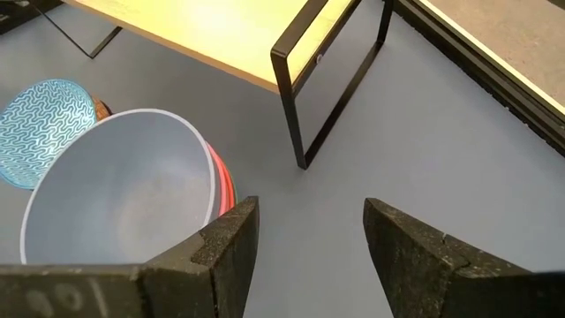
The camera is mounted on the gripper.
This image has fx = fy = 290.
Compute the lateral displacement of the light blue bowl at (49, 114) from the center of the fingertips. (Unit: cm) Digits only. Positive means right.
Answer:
-25.6
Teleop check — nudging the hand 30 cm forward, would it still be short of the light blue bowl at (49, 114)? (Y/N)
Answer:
N
